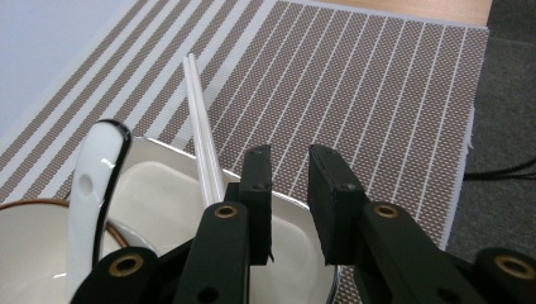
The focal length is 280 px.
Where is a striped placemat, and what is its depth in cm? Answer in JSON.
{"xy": [352, 79], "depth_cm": 18.1}
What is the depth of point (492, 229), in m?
0.726
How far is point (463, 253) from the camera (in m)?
0.712
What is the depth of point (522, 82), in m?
0.895
